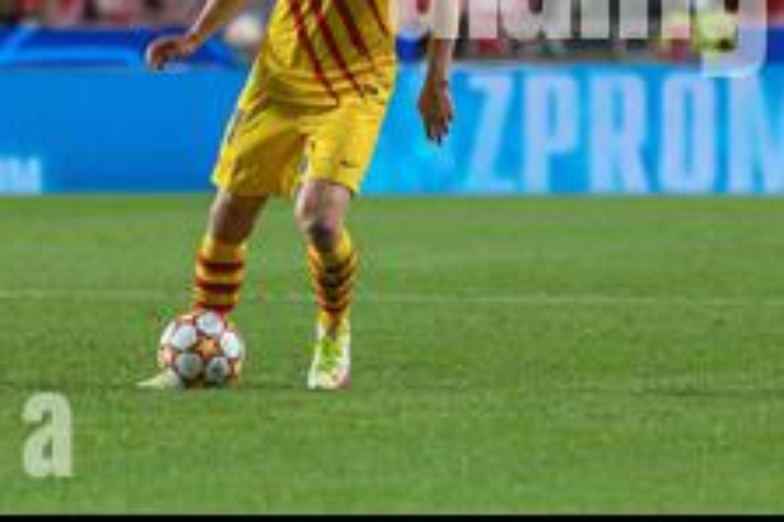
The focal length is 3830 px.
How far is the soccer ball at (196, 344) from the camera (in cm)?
1341.4
